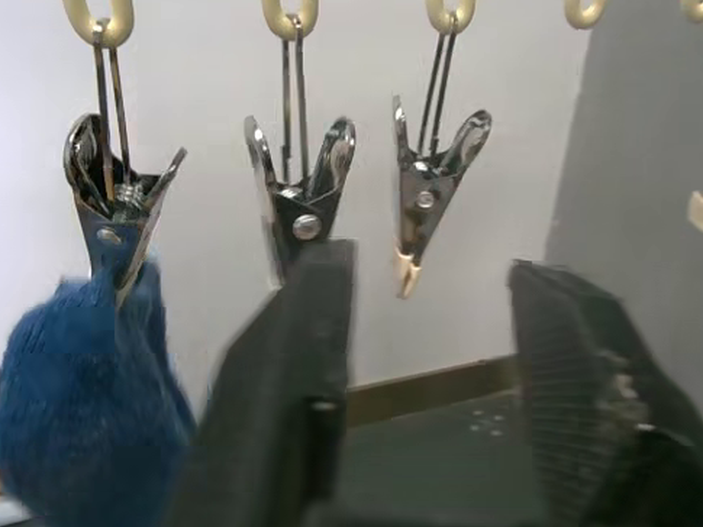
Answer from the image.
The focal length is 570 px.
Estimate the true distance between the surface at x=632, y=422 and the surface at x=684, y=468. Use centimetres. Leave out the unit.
0.8
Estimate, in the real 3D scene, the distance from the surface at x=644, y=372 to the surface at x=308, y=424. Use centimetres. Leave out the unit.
4.2
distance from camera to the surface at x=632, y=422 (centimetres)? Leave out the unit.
6.2
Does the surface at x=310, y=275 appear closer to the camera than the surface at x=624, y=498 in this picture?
No.
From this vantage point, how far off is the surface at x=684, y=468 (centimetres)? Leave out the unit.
6.2
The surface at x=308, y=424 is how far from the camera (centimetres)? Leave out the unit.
6.6
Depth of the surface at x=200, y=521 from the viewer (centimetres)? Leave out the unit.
5.5
